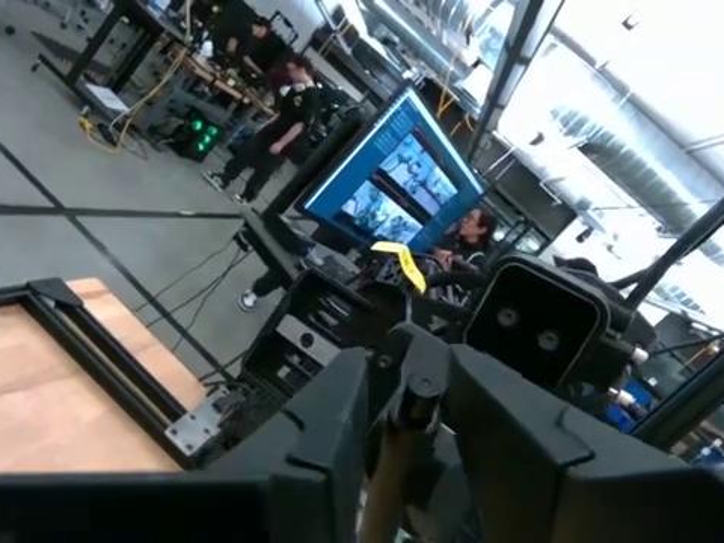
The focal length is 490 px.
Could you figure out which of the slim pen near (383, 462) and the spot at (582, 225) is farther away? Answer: the spot at (582, 225)
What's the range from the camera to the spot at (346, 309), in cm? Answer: 21.9 centimetres
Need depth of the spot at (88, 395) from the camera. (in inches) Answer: 25.7 inches
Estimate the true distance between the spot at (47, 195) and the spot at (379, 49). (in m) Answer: 3.501 metres
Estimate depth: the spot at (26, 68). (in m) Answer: 3.746 metres
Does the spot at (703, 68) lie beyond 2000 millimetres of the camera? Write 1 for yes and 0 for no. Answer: 1
